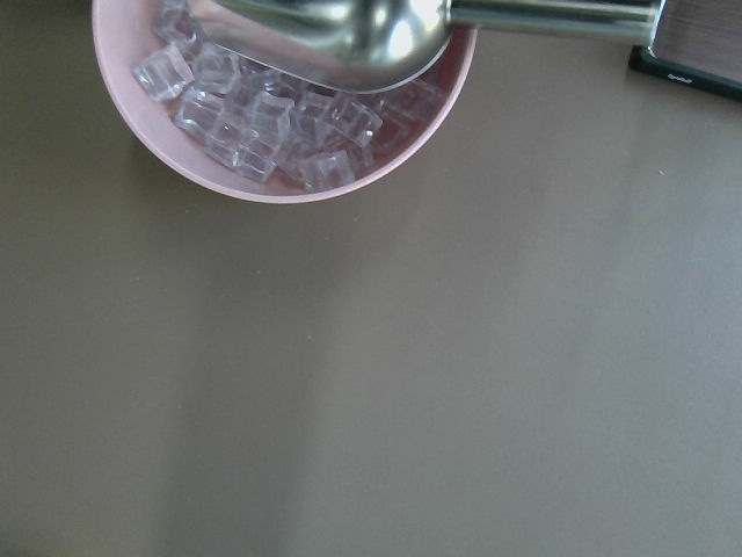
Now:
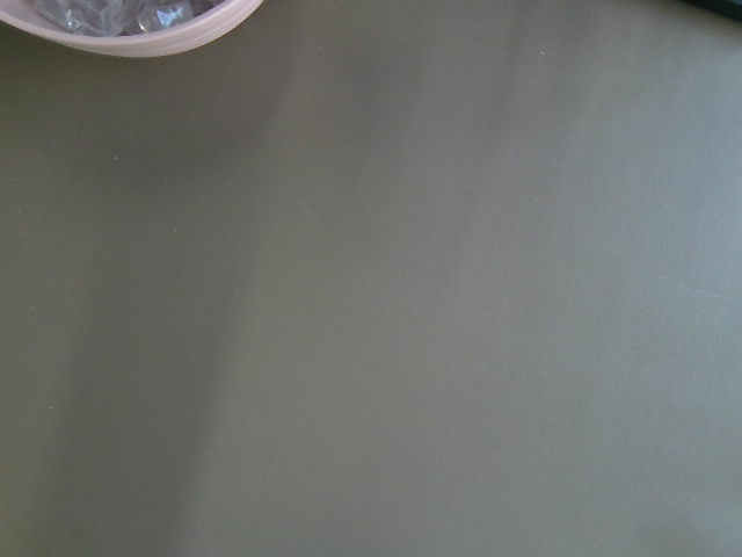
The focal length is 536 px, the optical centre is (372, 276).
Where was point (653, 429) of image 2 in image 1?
out of view
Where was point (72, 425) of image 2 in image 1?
[211, 519]
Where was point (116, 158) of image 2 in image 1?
[260, 273]
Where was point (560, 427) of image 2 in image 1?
[679, 540]
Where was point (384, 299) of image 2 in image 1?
[504, 409]
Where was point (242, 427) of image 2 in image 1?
[367, 528]
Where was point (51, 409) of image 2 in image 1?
[193, 503]
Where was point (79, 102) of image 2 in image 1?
[229, 223]
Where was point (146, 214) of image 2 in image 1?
[285, 324]
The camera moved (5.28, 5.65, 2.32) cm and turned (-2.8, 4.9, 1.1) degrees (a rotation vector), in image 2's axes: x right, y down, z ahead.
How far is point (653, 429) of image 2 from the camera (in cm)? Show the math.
In image 1: out of view, so can't triangulate
Estimated depth ≈ 37.9 cm
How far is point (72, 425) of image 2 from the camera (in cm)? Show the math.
In image 1: (211, 519)
Lens distortion: small
Without the rotation = (211, 519) rotated by (2.8, -4.9, -1.1) degrees = (168, 498)
Disparity in x = 168 - 72 = 96 px
Pixels from centre = 168 - 372 = -204 px
Depth = (focal length · move right - pixels from centre · move ahead) / disparity = (536 · 5.28 - (-204) · 2.32) / 96 = (2830.08 - (-473.28)) / 96 = 3303.36 / 96 = 34.4 cm
